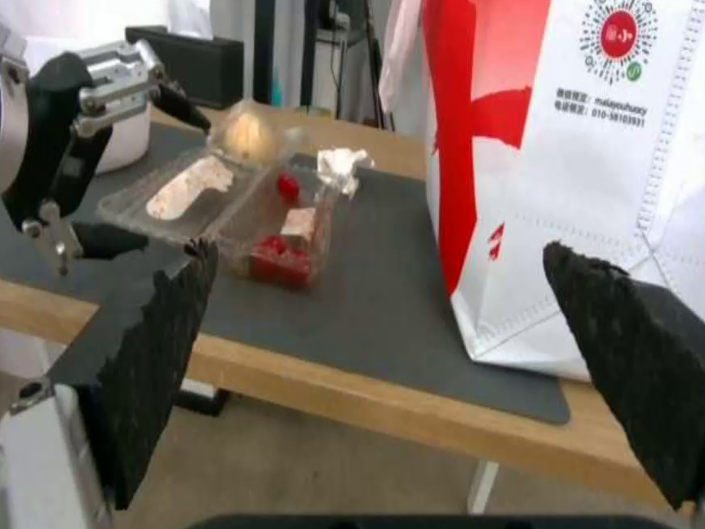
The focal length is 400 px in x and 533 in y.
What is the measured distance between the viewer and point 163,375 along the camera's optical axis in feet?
0.303

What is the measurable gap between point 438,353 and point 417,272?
0.105 m

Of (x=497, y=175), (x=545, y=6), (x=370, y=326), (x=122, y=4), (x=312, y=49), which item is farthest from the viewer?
(x=312, y=49)

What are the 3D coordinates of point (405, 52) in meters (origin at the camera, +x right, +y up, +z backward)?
(0.045, 0.137, -0.340)

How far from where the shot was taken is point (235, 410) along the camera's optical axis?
4.366 feet

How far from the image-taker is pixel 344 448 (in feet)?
4.212

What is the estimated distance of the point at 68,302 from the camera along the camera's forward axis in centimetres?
31.3

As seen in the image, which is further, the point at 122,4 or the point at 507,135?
the point at 122,4

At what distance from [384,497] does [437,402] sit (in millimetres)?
991

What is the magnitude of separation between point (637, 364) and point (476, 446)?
223 mm

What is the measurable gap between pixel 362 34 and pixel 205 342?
2.445 metres

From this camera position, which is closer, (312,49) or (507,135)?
(507,135)

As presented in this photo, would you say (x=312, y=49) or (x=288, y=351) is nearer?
(x=288, y=351)

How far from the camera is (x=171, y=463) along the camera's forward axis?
1156 mm

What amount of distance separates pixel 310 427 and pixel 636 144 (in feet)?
3.945

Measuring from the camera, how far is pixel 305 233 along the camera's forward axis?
43.0 centimetres

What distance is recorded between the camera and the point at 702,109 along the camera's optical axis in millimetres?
256

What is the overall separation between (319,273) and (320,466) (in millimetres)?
982

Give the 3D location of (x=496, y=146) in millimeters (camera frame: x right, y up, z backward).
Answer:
(106, 65, -291)

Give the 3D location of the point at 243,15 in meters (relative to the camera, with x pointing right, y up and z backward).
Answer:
(-0.301, 0.515, -1.080)

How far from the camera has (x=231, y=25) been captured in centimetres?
102.3

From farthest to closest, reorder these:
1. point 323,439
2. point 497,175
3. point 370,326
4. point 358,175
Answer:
point 323,439 → point 358,175 → point 370,326 → point 497,175

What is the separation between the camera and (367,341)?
33.5 cm
